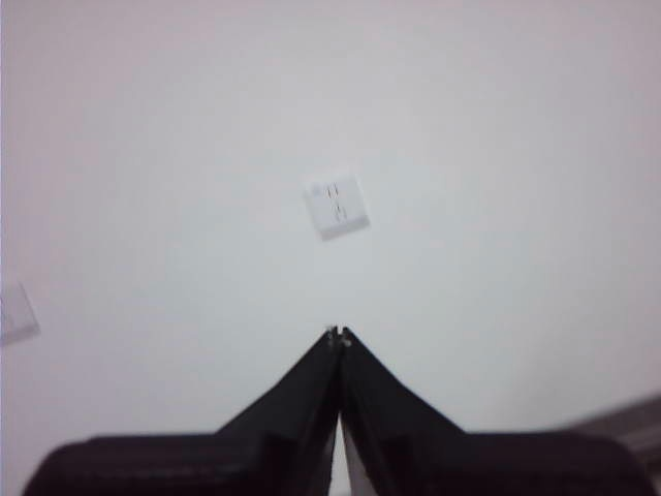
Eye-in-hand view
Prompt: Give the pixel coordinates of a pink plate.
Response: Pink plate not found.

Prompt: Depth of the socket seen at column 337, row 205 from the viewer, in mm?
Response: Approx. 739 mm.

